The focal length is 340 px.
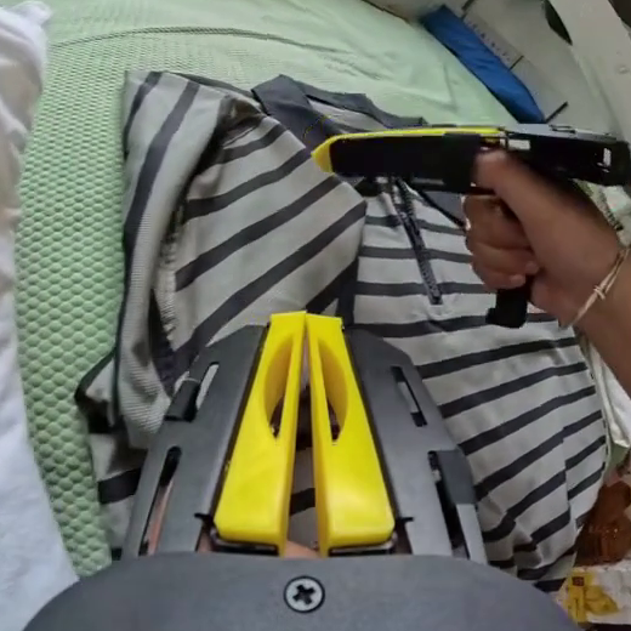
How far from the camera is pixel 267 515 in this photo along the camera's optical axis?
0.061m

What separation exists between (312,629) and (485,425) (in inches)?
9.70

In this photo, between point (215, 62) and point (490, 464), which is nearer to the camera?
point (490, 464)

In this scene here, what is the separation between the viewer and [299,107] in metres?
0.281

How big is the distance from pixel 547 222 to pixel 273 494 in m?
0.168

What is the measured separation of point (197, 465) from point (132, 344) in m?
0.084

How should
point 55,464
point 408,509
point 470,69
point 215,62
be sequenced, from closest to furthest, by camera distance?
point 408,509 → point 55,464 → point 215,62 → point 470,69

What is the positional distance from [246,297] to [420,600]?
16.5cm

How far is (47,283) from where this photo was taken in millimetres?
143

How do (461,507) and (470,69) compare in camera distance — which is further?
(470,69)

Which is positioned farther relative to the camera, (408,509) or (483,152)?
(483,152)

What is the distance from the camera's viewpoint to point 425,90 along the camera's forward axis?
1.798 ft

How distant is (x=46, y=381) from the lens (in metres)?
0.127

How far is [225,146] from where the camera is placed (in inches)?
8.95

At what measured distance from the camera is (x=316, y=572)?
47mm

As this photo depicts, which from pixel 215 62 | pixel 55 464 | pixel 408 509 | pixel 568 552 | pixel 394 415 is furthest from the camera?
pixel 215 62

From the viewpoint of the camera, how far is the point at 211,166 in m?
0.211

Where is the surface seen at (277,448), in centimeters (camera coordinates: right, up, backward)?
(-0.9, -3.1, -7.5)

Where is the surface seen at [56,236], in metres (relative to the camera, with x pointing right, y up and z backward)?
(-0.144, 0.046, -0.155)

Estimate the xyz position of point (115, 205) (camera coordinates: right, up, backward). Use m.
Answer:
(-0.119, 0.067, -0.179)

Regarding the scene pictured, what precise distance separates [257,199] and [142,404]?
15.7 cm

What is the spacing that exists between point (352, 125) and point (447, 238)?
0.151 metres

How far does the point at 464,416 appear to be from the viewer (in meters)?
0.236
